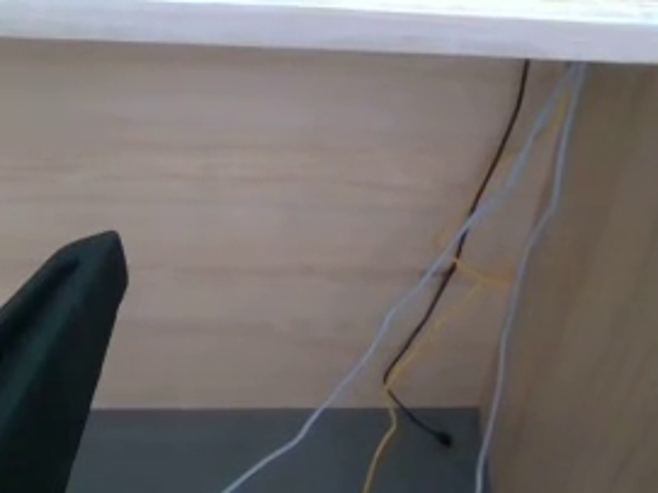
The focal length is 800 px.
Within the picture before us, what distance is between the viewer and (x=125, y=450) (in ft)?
3.849

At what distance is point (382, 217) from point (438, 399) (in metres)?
0.385

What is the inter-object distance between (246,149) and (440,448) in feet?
1.854

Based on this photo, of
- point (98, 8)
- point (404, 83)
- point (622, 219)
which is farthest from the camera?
point (404, 83)

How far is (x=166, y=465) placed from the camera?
1.161 metres

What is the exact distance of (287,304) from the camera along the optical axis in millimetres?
1091

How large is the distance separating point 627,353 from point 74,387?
2.232ft

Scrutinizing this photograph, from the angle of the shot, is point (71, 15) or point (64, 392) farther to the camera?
point (71, 15)

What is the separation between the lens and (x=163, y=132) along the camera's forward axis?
89.1cm

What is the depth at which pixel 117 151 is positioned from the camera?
2.981 ft

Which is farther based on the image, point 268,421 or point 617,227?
point 268,421

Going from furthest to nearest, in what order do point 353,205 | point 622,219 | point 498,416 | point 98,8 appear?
point 498,416, point 353,205, point 622,219, point 98,8

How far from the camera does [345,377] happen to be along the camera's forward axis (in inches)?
47.02

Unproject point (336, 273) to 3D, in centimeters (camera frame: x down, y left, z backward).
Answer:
(3.8, -0.8, -104.5)

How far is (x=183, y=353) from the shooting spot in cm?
116.3

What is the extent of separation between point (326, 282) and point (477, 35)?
0.749 metres

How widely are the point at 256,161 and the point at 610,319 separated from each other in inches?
16.78

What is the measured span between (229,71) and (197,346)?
17.92 inches

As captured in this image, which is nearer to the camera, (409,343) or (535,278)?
(535,278)

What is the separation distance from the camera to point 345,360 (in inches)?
45.94

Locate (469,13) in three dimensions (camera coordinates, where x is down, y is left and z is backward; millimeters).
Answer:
(-92, -56, -320)

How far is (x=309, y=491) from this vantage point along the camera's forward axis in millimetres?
1139

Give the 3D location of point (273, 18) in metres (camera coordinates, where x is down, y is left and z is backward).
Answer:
(-0.089, 0.022, -0.320)
